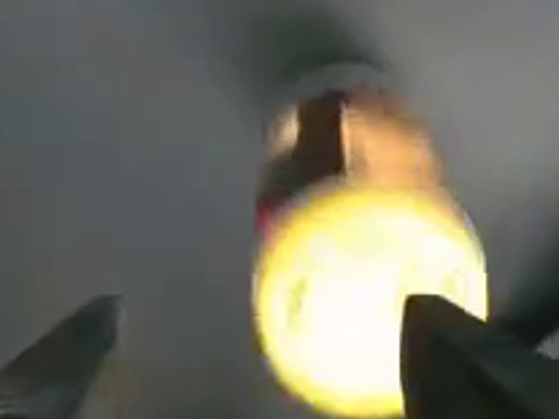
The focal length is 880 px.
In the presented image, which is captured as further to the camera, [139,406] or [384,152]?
[139,406]

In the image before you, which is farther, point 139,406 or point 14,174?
point 139,406

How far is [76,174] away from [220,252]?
2.22 inches

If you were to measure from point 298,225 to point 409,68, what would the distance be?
0.113 meters

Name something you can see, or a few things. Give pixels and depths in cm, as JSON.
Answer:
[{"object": "yellow-lidded spice jar", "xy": [363, 263], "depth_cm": 18.3}]

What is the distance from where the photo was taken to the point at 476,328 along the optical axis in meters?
0.097

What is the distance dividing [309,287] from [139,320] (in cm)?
15.0

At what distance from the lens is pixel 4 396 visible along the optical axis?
7.7 centimetres

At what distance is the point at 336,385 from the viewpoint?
19.4 cm

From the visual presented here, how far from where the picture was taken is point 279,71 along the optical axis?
11.07 inches

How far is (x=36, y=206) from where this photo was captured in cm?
30.5

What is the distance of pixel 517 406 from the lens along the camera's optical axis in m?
0.079

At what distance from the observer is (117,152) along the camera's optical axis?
0.295 meters

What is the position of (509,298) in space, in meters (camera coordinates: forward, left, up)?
(0.311, -0.078, -0.030)

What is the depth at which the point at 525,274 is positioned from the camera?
307 millimetres

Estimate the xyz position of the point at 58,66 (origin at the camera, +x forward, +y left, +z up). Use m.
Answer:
(0.283, 0.073, 0.047)

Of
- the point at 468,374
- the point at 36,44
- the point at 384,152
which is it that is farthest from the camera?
the point at 36,44
